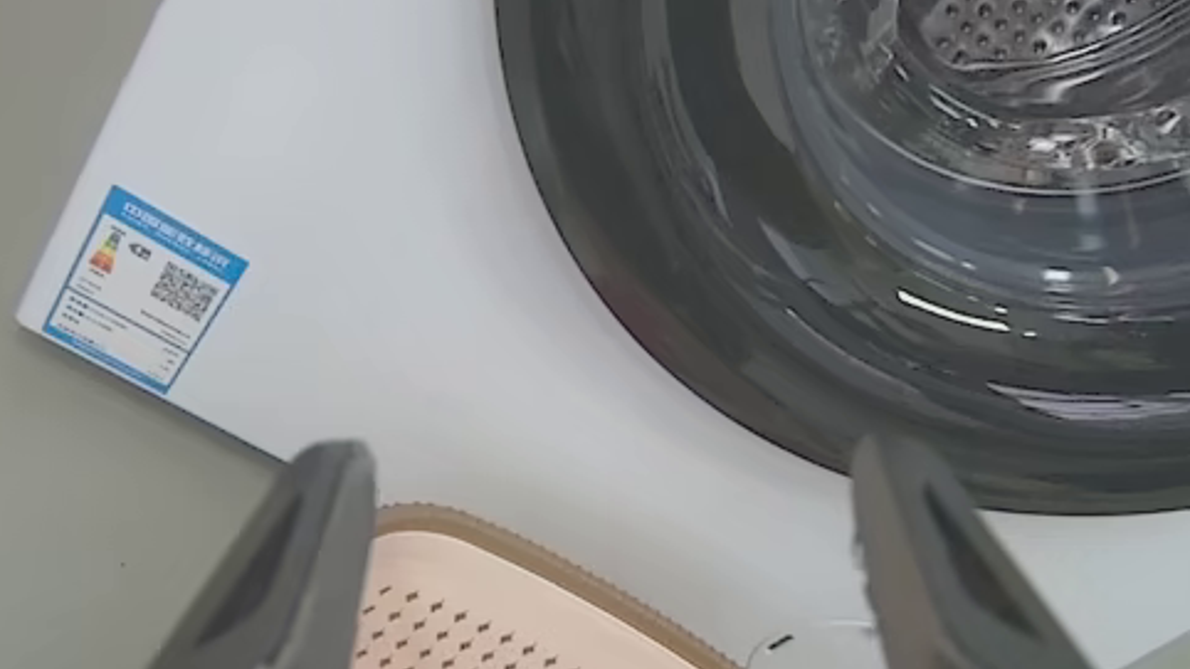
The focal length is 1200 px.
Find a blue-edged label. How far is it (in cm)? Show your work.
Location: (156, 275)
Opposite edges: (80, 259), (203, 332)
Apparent span = √((203 - 80)² + (332 - 259)²) = 143 px
Physical span ≈ 6.6 cm
Distance from the camera = focal length · physical span / apparent span = 1200 · 6.6 / 143 = 55.4 cm
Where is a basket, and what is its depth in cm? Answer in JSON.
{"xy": [497, 625], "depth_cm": 56.9}
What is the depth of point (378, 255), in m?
0.552
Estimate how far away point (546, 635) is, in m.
0.573
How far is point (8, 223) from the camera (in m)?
0.665
